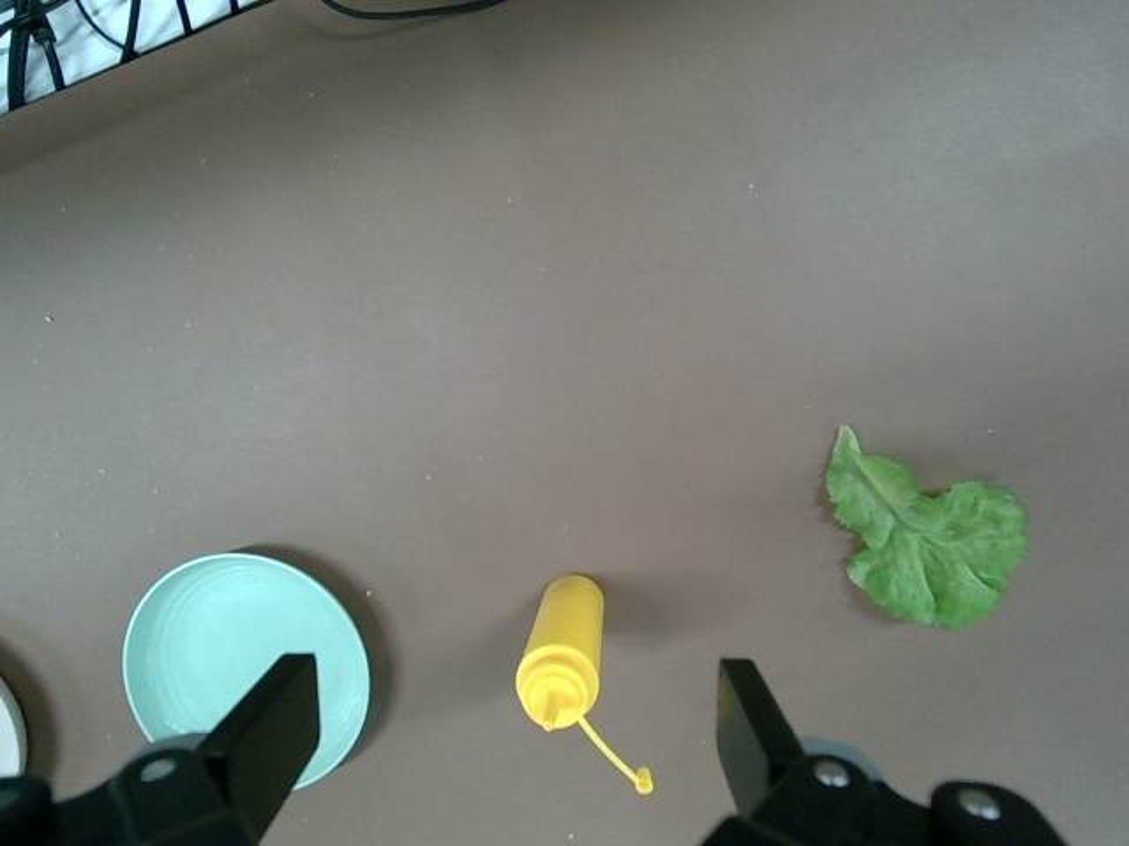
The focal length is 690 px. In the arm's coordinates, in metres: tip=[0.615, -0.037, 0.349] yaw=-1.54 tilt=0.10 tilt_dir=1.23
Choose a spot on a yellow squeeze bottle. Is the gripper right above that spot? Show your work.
Yellow squeeze bottle: at (558, 670)
Going straight down, the gripper lands at: (592, 467)
Error right in the picture ≈ -0.013 m
Error up in the picture ≈ -0.093 m
Picture right, in the arm's axes = (cos(yaw), sin(yaw)) = (cos(-1.54), sin(-1.54)) = (0.031, -1.000)
Picture up, in the arm's axes = (-sin(yaw), cos(yaw)) = (1.000, 0.031)
Move = error right × picture right + error up × picture up = -0.013 × (0.031, -1.000) + (-0.093) × (1.000, 0.031) = (-0.093, 0.010) m
Target = tip + move = (0.615, -0.037) + (-0.093, 0.010) = (0.522, -0.027) m
Length of the move = √((-0.093)² + 0.010²) = 0.094 m
Lined up (within 0.02 m)? 0.094 ≥ 0.02, so no
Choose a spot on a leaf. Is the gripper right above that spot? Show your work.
Leaf: at (939, 559)
Going straight down, the gripper lands at: (592, 467)
Error right in the picture ≈ 0.251 m
Error up in the picture ≈ -0.066 m
Picture right, in the arm's axes = (cos(yaw), sin(yaw)) = (cos(-1.54), sin(-1.54)) = (0.031, -1.000)
Picture up, in the arm's axes = (-sin(yaw), cos(yaw)) = (1.000, 0.031)
Move = error right × picture right + error up × picture up = 0.251 × (0.031, -1.000) + (-0.066) × (1.000, 0.031) = (-0.058, -0.253) m
Target = tip + move = (0.615, -0.037) + (-0.058, -0.253) = (0.557, -0.290) m
Length of the move = √((-0.058)² + (-0.253)²) = 0.260 m
Lined up (within 0.02 m)? 0.260 ≥ 0.02, so no
